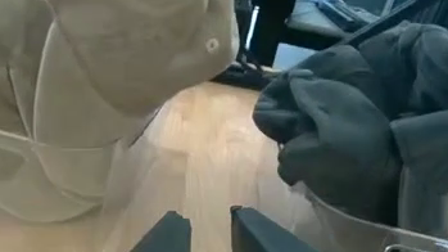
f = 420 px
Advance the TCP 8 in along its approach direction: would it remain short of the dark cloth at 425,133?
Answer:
No
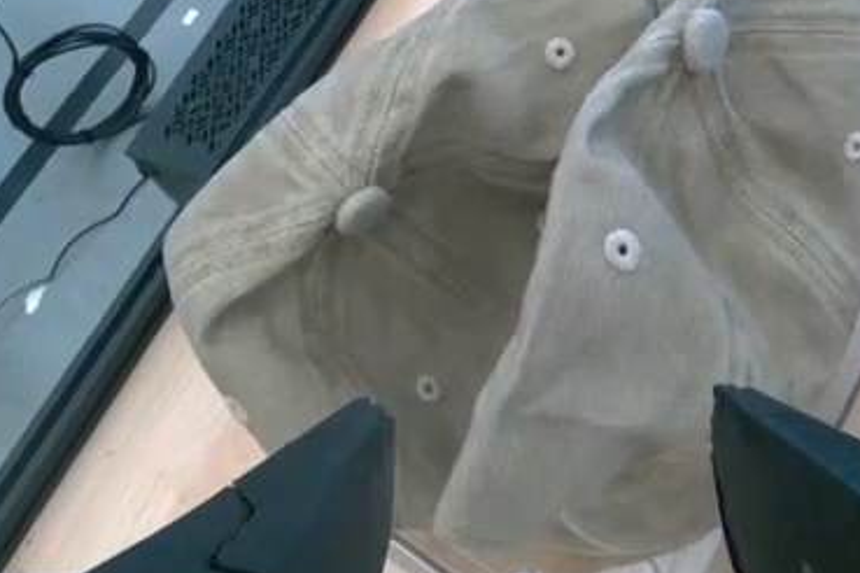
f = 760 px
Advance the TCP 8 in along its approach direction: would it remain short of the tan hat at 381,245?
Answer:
No
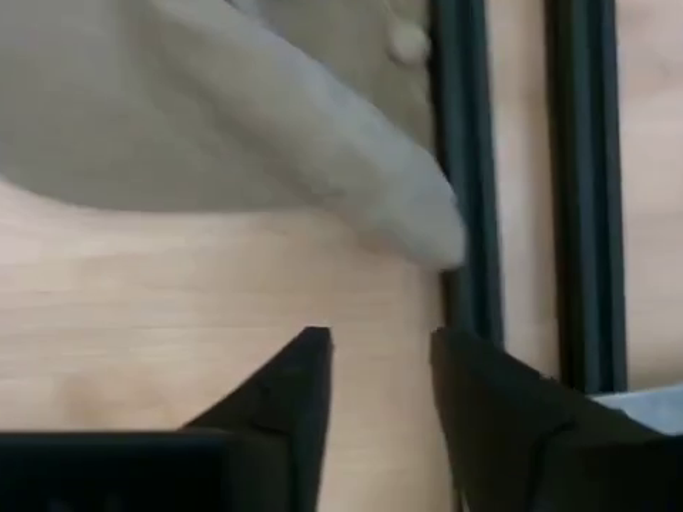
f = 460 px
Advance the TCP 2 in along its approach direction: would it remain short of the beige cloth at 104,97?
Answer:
Yes
